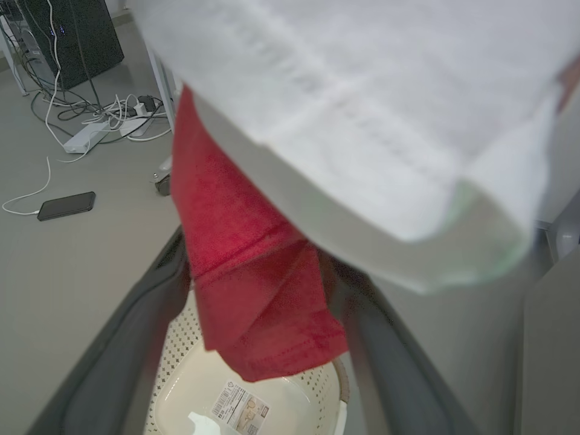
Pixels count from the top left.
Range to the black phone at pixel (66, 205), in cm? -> roughly 82.0 centimeters
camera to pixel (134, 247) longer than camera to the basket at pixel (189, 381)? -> yep
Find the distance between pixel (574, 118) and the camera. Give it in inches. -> roughly 20.2 inches
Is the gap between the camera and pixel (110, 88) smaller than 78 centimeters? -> nope
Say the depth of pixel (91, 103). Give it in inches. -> roughly 53.2 inches
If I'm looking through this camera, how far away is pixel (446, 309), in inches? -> roughly 23.8 inches
